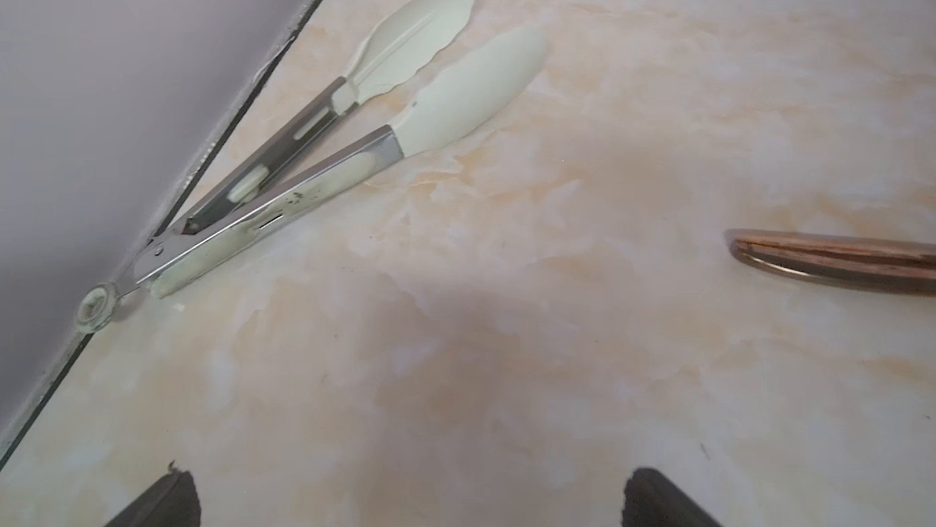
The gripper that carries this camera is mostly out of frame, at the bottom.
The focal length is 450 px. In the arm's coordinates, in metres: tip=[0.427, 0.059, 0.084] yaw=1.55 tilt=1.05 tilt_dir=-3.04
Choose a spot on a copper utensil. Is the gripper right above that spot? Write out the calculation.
Copper utensil: pixel (883, 264)
Going straight down, the gripper lands at: (444, 522)
Offset right in the image ≈ 0.165 m
Offset up in the image ≈ 0.072 m
Image right, in the arm's axes = (cos(yaw), sin(yaw)) = (cos(1.55), sin(1.55)) = (0.021, 1.000)
Image up, in the arm's axes = (-sin(yaw), cos(yaw)) = (-1.000, 0.021)
Move = offset right × image right + offset up × image up = 0.165 × (0.021, 1.000) + 0.072 × (-1.000, 0.021) = (-0.069, 0.167) m
Target = tip + move = (0.427, 0.059) + (-0.069, 0.167) = (0.358, 0.226) m
Distance to move = √((-0.069)² + 0.167²) = 0.181 m
Lined up (within 0.02 m)? 0.181 ≥ 0.02, so no
